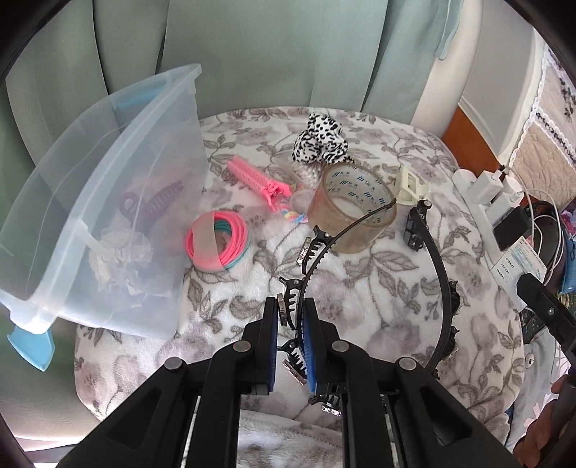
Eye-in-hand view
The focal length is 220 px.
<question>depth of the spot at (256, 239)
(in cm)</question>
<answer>24.9 centimeters</answer>
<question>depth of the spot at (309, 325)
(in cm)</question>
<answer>9.5 centimeters</answer>
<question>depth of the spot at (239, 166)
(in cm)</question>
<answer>28.7 centimeters</answer>
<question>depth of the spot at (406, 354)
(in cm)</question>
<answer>18.1 centimeters</answer>
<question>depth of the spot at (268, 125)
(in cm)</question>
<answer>37.1 centimeters</answer>
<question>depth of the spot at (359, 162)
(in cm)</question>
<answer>31.7 centimeters</answer>
